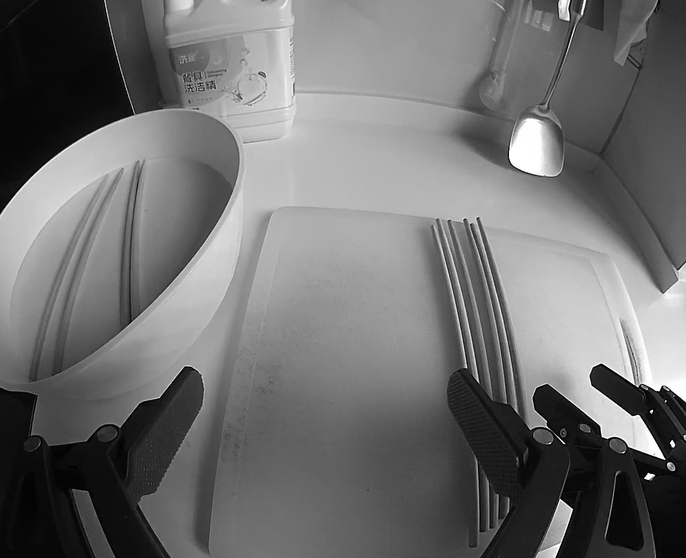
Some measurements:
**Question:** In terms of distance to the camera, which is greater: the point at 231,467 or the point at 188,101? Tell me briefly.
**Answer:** It's the point at 188,101.

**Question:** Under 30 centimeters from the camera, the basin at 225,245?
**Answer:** Yes.

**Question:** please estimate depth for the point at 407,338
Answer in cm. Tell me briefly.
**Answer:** The point at 407,338 sits about 19.5 centimeters away.

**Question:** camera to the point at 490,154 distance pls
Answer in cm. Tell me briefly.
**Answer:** 36.7 centimeters.

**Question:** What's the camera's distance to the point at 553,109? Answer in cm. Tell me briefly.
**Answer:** About 34.1 centimeters.

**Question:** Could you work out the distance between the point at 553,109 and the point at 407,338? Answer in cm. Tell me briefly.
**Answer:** Roughly 44.4 centimeters.

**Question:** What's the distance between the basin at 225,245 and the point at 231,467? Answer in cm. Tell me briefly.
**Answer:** Estimated: 12.8 centimeters.

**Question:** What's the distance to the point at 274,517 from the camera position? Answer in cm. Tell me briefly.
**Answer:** That's 12.8 centimeters.

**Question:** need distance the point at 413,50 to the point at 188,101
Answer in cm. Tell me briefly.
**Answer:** roughly 28.1 centimeters

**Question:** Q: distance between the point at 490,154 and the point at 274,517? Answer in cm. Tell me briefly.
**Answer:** Just about 45.6 centimeters.

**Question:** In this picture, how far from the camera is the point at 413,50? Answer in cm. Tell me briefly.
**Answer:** Approximately 30.5 centimeters.

